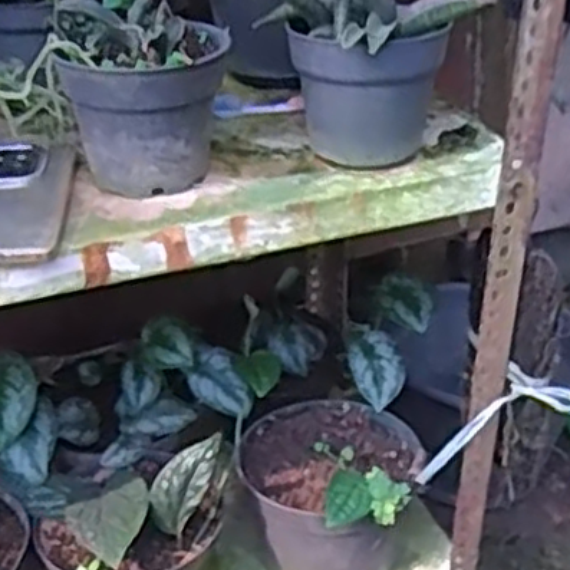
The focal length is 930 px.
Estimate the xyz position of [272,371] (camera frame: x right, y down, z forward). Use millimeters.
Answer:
(-13, 85, 903)

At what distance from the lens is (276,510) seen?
85.1cm

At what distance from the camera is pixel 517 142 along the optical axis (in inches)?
27.86

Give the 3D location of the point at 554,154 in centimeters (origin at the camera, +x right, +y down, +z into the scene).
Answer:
(38.8, -18.7, 137.8)

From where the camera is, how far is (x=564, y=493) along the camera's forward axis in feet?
4.171

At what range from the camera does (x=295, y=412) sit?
3.187 feet

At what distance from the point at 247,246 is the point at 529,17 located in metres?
0.248

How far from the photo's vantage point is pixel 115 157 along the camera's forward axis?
66.1 cm

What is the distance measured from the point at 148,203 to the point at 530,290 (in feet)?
1.042

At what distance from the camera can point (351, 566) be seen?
2.898ft

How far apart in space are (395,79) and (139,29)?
18.2cm

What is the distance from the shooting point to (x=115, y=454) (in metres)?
0.920

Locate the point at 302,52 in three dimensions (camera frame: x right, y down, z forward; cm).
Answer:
(1.2, -16.7, 68.4)

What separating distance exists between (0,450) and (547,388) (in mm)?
503

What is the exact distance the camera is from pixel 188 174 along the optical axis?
2.221 ft

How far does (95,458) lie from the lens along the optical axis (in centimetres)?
92.4

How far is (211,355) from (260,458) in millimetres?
117

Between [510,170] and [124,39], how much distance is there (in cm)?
30.0
